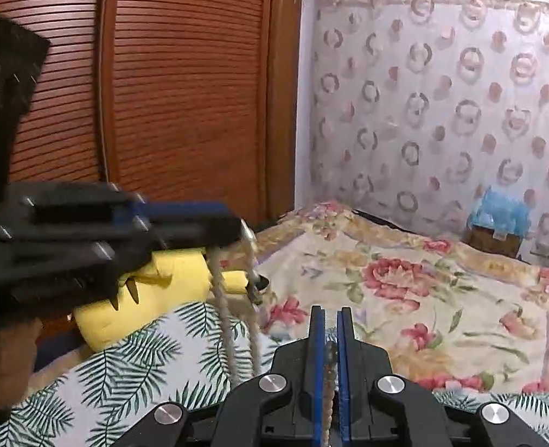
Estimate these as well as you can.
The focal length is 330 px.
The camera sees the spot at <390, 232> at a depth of 142.7 centimetres.
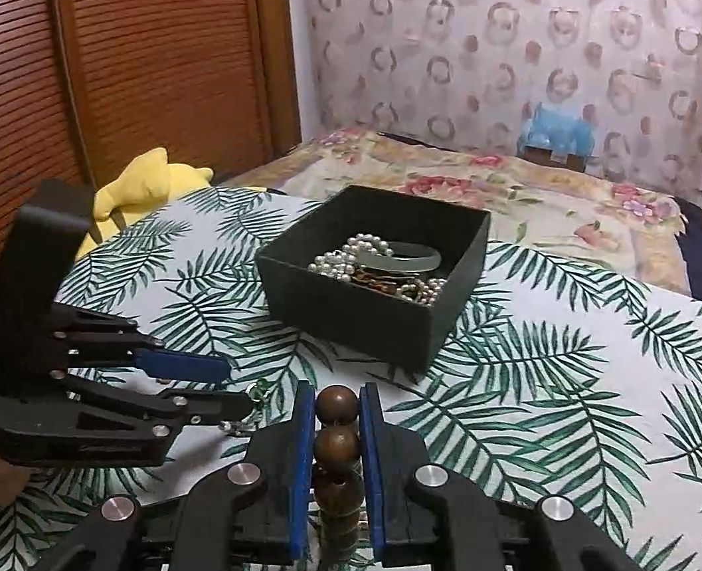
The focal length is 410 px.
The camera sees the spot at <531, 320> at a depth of 28.2 centimetres.
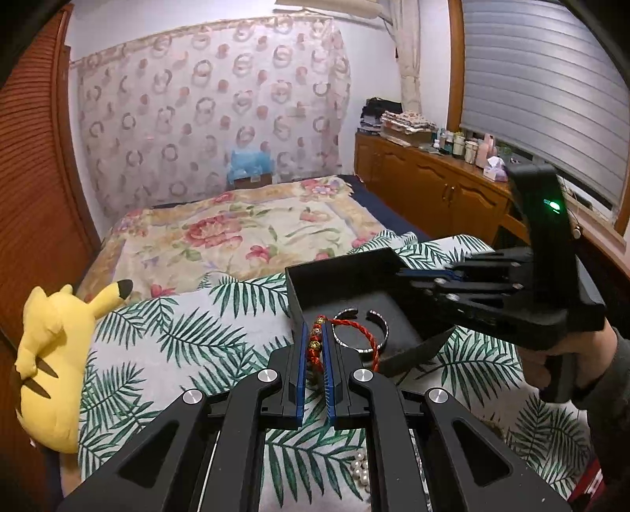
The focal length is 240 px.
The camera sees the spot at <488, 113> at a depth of 112.8 centimetres.
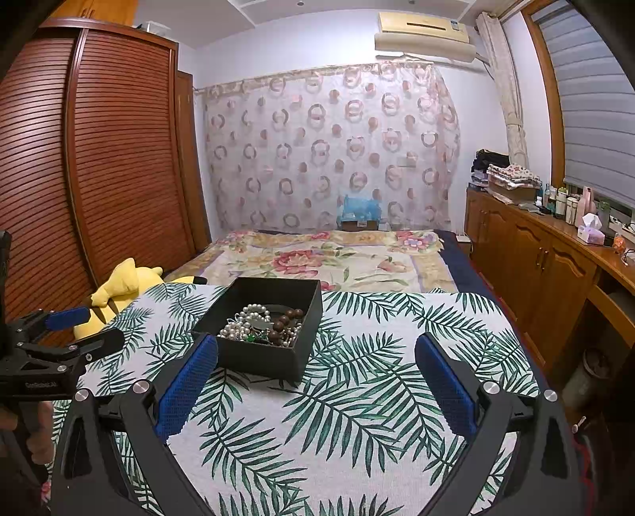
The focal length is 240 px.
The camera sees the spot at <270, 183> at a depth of 209.4 centimetres.
